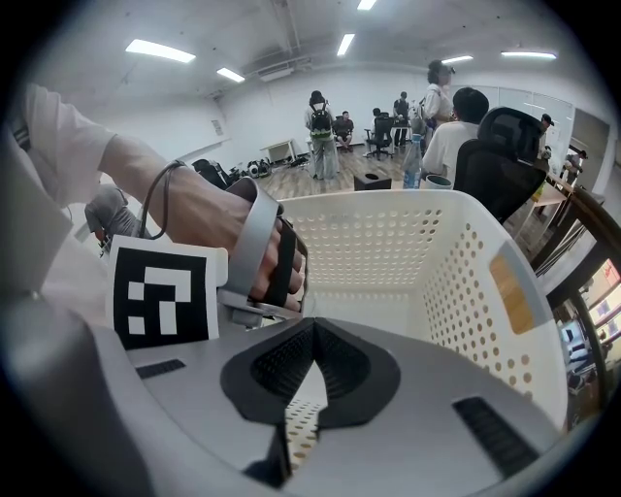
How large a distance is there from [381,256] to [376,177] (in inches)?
17.19

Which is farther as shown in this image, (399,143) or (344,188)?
(399,143)

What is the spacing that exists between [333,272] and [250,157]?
5796 mm

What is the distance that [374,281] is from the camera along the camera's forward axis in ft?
0.93

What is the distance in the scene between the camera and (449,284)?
16.4 centimetres

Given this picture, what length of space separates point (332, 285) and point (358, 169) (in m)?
3.35

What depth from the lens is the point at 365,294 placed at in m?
0.30

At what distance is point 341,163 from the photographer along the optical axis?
11.262 ft

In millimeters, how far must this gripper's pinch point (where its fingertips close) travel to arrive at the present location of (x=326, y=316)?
206

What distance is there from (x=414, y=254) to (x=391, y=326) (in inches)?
5.55

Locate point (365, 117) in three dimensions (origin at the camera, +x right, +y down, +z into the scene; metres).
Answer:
(1.577, -3.973, 3.557)

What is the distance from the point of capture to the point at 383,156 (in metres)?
3.35

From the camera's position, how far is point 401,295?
0.909 feet

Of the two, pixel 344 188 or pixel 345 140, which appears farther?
pixel 345 140

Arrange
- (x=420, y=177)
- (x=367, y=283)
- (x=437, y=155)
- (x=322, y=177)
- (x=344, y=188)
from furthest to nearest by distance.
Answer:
(x=322, y=177)
(x=344, y=188)
(x=437, y=155)
(x=420, y=177)
(x=367, y=283)

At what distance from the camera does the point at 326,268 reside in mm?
277

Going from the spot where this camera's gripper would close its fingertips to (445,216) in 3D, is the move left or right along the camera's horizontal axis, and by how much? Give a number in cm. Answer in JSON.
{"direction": "right", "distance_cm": 18.5}

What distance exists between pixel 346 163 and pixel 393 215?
3853mm

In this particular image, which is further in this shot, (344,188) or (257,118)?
(257,118)

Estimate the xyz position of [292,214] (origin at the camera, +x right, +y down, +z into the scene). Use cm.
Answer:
(-3.1, -4.7, 20.7)

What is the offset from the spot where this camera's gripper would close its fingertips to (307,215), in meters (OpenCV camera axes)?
(-0.003, -0.096, 0.098)

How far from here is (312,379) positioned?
0.672 feet

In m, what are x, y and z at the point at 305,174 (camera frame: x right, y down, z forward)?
(-0.217, -1.759, 3.362)

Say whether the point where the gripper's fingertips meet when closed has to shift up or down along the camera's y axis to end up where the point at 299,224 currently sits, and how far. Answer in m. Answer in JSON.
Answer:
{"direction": "up", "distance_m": 0.086}

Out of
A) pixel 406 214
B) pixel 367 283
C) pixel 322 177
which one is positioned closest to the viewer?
pixel 406 214

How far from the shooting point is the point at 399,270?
248 mm

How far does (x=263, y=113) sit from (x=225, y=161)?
197.8cm
